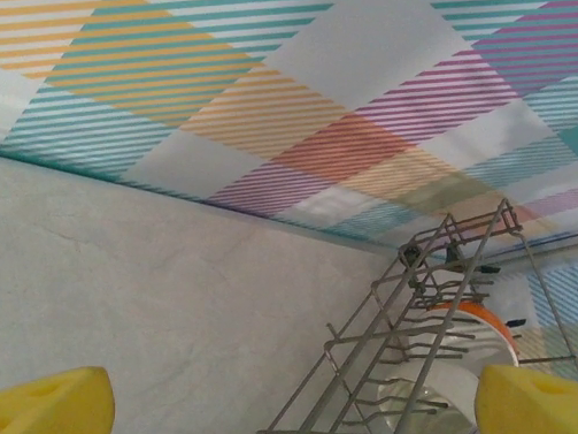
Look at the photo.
Query: What's the depth of pixel column 576, row 188 in this frame in centimetres? Tell me briefly.
Result: Depth: 52.5cm.
Query: Let me know the depth of the rack near column 388, row 367. Answer in centimetres. Answer in a sentence.
Result: The camera is 54.2cm from the rack near column 388, row 367.
Query: How far into the scene is pixel column 451, row 137, counting from the camera in centimetres? Answer in a sentence.
Result: It's 37.4cm away.
